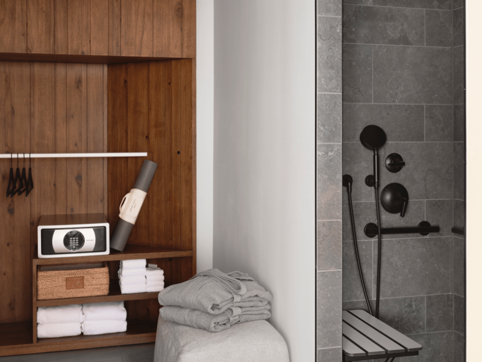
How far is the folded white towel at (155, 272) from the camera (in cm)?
288.5
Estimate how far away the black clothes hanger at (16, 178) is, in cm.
294.3
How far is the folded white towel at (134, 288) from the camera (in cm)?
284.0
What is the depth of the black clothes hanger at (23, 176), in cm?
295.7
